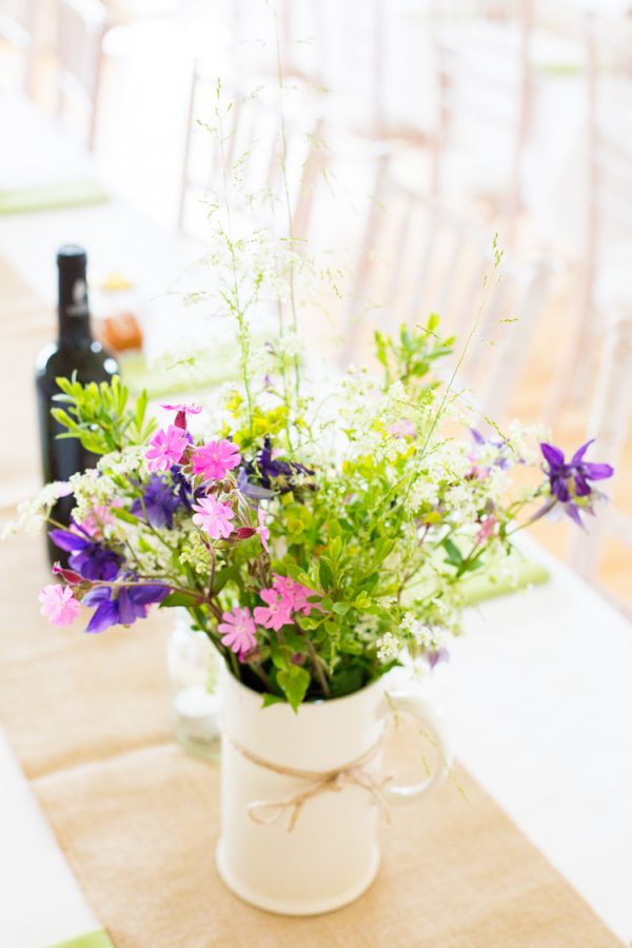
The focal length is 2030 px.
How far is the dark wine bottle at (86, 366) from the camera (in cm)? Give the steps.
Edge pixels: (76, 247), (50, 566)
Physical span ~ 32.1 cm
Span in pixels = sqrt((76 - 50)**2 + (566 - 247)**2) = 320 px
Distance = focal length * physical span / span in pixels = 2030 * 32.1 / 320 = 203.6 cm
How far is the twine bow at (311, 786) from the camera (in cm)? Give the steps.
Edge pixels: (231, 743), (381, 743)
Physical span ~ 12.0 cm
Span in pixels = 381 - 231 = 150 px
Distance = focal length * physical span / span in pixels = 2030 * 12.0 / 150 = 162.4 cm
